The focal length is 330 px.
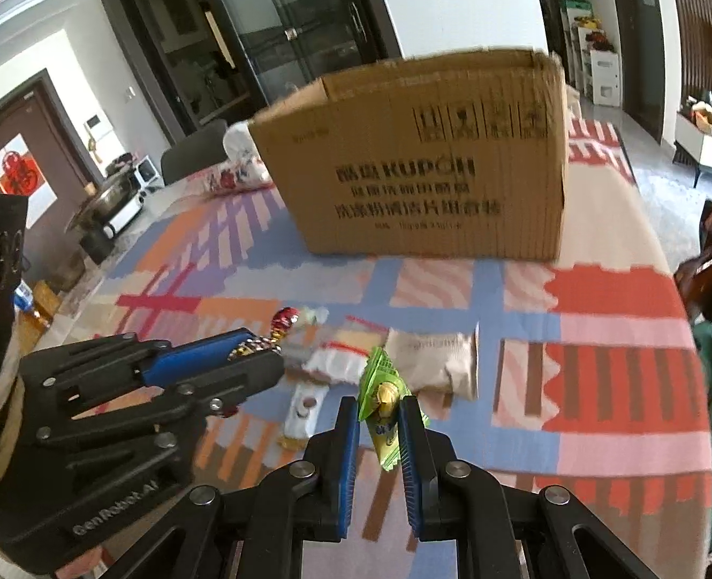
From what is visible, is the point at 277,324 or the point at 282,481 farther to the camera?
the point at 277,324

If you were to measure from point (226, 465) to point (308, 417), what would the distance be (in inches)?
3.10

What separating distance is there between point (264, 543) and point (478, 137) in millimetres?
215

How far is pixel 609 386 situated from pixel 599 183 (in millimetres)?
252

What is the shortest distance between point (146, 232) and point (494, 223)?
776 mm

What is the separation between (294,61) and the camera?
1357 mm

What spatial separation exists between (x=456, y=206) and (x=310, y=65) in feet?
5.181

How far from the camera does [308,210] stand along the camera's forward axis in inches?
11.22

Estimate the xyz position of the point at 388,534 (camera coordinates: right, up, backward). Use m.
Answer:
(0.016, -0.130, -0.140)

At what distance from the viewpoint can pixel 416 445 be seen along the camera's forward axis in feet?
0.266

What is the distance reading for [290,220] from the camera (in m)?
0.415

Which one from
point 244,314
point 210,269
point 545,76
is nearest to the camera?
point 545,76

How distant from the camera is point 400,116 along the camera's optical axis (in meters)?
0.188

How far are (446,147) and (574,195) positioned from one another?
0.616 feet

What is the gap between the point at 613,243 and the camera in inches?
8.66

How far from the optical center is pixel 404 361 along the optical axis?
19.2 cm

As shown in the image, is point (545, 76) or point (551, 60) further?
point (551, 60)

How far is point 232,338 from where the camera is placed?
0.149 m

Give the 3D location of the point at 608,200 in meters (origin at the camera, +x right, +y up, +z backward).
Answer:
(0.256, 0.099, -0.258)

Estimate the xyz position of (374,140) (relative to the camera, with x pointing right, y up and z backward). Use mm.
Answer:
(11, 101, -208)

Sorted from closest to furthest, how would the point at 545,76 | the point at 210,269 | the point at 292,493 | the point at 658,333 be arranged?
1. the point at 292,493
2. the point at 545,76
3. the point at 658,333
4. the point at 210,269

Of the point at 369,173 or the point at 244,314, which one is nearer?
the point at 369,173
